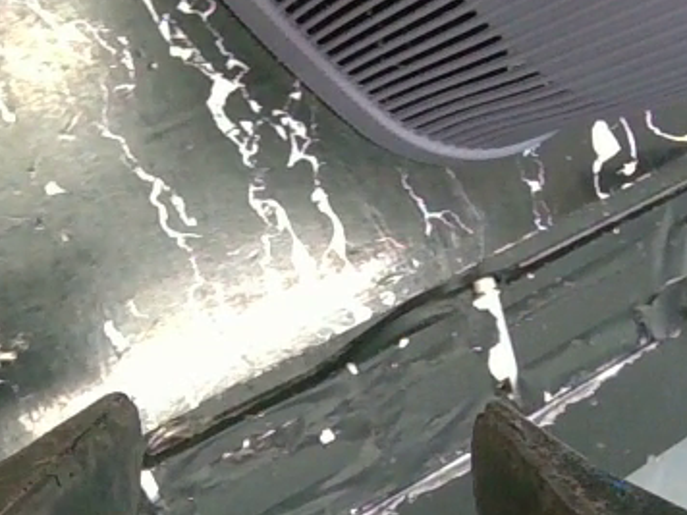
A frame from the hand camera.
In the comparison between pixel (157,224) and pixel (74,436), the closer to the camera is pixel (74,436).
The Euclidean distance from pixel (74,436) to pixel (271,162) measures 23 cm.
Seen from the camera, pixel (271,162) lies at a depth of 34 cm.
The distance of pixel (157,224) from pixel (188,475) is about 10 cm.
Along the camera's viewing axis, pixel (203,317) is 32 cm out.
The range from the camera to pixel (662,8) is 21 cm.
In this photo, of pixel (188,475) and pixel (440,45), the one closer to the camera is pixel (440,45).
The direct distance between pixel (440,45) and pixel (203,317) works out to 13 cm.
